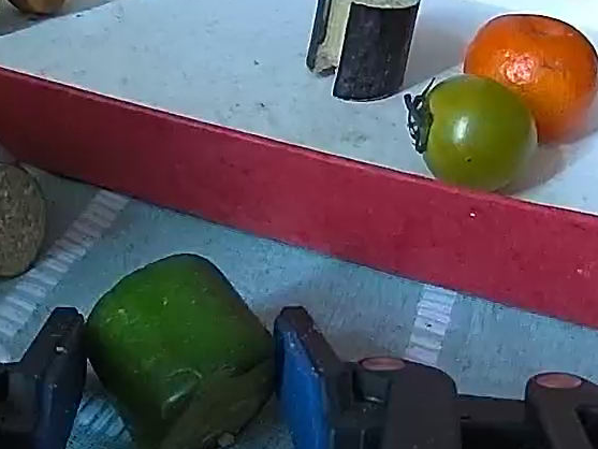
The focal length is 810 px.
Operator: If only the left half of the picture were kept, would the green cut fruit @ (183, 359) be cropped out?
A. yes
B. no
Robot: B
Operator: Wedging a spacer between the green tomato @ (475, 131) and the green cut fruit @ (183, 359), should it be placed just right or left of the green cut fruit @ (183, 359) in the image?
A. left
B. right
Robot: B
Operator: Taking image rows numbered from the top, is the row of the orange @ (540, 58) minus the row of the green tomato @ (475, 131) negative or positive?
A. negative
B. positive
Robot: A
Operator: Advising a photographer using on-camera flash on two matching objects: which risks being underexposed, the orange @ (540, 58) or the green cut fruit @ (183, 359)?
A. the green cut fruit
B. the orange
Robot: B
